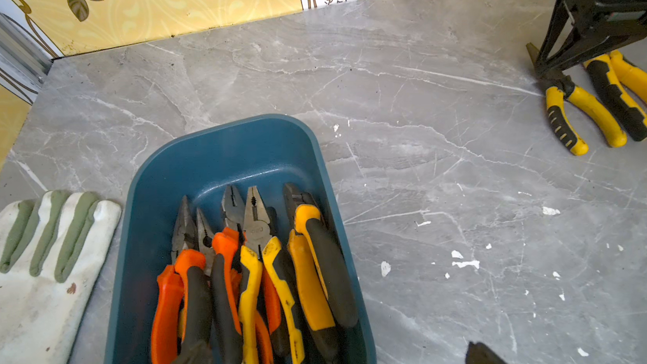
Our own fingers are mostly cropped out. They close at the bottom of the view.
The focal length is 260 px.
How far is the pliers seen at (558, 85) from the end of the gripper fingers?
My estimate: 14.6 in.
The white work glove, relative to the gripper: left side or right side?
The white work glove? left.
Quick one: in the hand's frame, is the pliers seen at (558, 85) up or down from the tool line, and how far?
You'd move 2.8 in up.
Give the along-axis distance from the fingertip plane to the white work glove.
4.9 in in the pointing direction.
